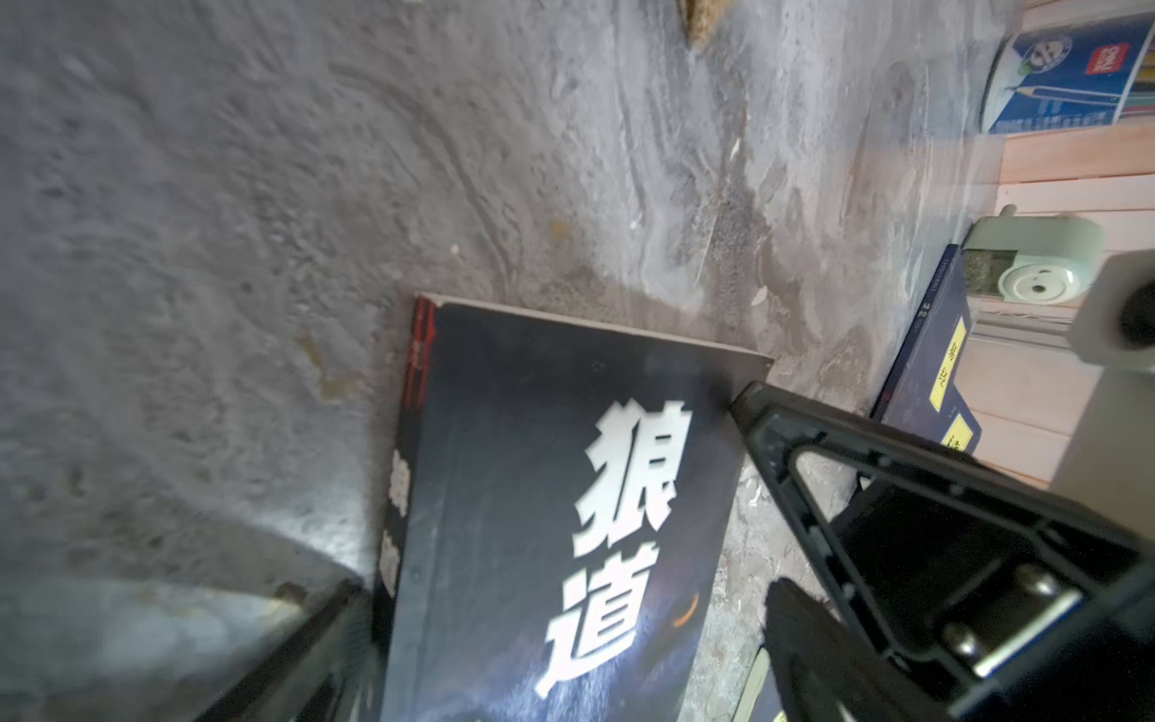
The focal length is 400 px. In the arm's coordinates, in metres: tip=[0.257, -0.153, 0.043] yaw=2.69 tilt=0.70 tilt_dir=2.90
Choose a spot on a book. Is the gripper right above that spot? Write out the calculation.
Book: at (567, 459)
Where the gripper would land: (531, 559)
Offset right in the picture: about 0.012 m
Offset up in the picture: about 0.023 m
Picture right, in the arm's axes = (cos(yaw), sin(yaw)) = (cos(2.69), sin(2.69)) = (-0.900, 0.436)
Picture up, in the arm's axes = (-sin(yaw), cos(yaw)) = (-0.436, -0.900)
Move = offset right * picture right + offset up * picture up = 0.012 * (-0.900, 0.436) + 0.023 * (-0.436, -0.900) = (-0.021, -0.015) m
Goal = tip + move = (0.257, -0.153) + (-0.021, -0.015) = (0.236, -0.168) m
Distance to move = sqrt((-0.021)^2 + (-0.015)^2) = 0.026 m
Lined up (within 0.02 m)? 0.026 >= 0.02, so no
